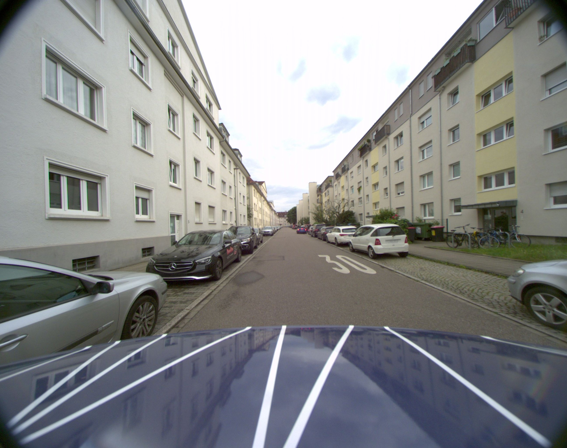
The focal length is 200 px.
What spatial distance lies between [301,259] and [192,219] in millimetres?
8001

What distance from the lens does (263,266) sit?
27.4ft

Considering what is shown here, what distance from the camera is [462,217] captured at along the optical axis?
14551 mm

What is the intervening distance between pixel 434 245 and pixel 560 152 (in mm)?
6635

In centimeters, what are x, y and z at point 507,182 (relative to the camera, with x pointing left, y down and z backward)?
(-1324, -260, -1185)

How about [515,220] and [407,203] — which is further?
[407,203]

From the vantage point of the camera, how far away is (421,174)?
18.7m

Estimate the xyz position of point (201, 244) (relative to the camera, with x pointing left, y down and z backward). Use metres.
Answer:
(3.23, 0.71, -7.75)

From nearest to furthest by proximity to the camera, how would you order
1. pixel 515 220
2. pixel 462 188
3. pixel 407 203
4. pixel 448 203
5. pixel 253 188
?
pixel 515 220, pixel 462 188, pixel 448 203, pixel 407 203, pixel 253 188

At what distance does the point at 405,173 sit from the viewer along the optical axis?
21.3 metres

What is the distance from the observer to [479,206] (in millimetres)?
12193

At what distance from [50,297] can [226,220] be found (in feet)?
67.9

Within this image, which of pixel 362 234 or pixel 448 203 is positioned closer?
pixel 362 234

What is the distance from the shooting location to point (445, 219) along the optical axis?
1616 cm

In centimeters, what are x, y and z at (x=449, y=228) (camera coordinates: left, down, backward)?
(-1306, 14, -1580)

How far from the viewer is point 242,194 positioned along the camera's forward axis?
29.7 m

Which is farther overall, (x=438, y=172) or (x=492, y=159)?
(x=438, y=172)

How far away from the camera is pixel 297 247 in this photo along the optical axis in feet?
47.4

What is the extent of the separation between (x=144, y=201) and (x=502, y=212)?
21431mm

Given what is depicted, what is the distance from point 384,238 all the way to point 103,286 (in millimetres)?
9379

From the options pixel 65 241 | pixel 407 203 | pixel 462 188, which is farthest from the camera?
pixel 407 203

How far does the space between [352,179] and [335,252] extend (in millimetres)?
29345

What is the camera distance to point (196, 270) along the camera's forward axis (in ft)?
17.0
